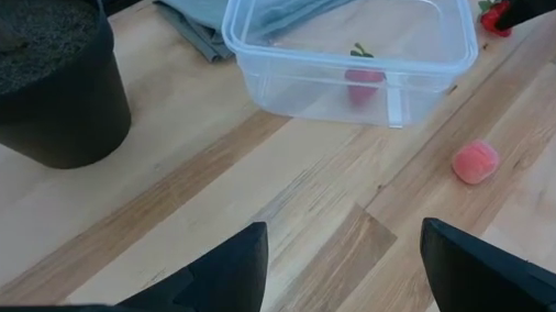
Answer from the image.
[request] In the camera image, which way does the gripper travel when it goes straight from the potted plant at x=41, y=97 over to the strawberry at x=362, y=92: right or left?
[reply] Right
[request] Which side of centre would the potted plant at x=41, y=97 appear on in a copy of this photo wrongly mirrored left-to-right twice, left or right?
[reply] Left
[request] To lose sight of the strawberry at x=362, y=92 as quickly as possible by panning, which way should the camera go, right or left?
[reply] Left
